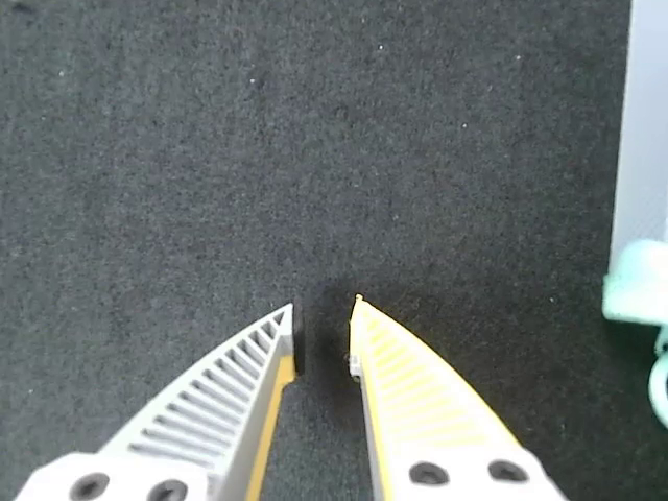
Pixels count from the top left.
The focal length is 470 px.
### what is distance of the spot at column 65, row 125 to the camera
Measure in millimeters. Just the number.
163

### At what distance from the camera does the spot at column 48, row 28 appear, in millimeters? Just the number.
165

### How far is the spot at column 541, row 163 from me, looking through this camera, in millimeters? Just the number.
149

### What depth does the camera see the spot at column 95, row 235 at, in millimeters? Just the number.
161

